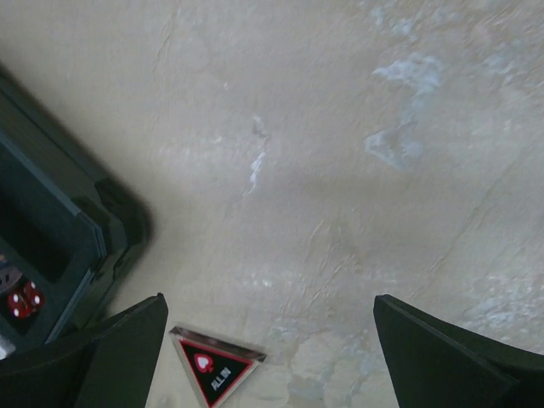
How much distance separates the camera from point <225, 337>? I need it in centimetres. 25.5
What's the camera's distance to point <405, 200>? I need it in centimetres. 20.0
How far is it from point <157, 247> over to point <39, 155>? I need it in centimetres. 9.2
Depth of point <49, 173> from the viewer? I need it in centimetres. 21.5
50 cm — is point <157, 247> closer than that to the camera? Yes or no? Yes
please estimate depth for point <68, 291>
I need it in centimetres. 22.2
